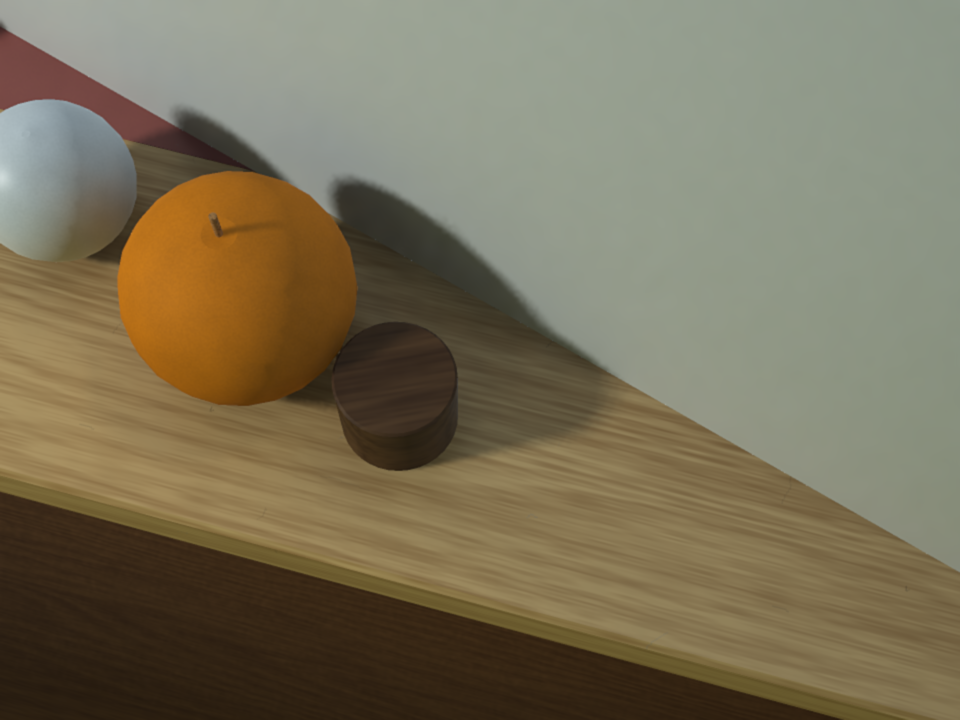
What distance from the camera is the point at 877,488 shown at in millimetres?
371

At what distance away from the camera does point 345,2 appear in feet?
1.044

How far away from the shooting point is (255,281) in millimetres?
350

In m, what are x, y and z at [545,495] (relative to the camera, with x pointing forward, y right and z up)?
(0.395, 0.022, -0.046)

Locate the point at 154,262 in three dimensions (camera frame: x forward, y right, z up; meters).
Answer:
(0.354, -0.099, 0.030)

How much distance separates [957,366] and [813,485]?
0.354 ft

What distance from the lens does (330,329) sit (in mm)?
370

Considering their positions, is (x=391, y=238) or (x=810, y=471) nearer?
(x=810, y=471)

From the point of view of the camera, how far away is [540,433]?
40.4 cm

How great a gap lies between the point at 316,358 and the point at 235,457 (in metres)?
0.054

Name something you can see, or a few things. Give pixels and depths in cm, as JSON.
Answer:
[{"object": "cylinder", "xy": [396, 395], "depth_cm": 37.2}]

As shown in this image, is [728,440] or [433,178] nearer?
[433,178]

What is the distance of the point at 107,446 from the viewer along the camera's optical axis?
400mm

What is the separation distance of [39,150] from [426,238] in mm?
132

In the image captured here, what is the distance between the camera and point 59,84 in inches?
18.22

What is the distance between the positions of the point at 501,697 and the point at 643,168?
3.232 ft

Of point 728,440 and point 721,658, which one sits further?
point 728,440

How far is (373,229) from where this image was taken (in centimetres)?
42.9
